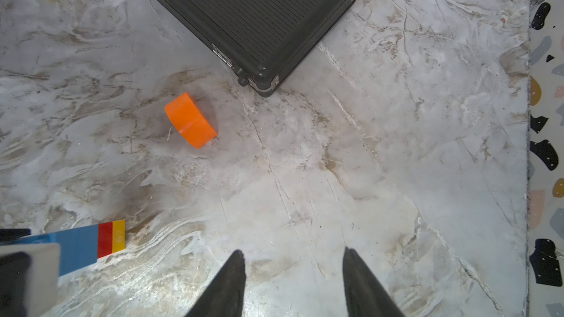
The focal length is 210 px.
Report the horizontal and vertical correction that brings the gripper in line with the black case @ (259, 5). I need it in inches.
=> 1.8 to the left and 4.3 up
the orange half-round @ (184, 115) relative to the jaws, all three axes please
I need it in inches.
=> 5.2 to the left, 0.1 up and 6.7 forward
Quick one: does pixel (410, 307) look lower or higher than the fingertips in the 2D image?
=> lower
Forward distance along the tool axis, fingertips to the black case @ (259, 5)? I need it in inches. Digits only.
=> 8.9
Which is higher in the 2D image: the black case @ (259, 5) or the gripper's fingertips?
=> the black case @ (259, 5)
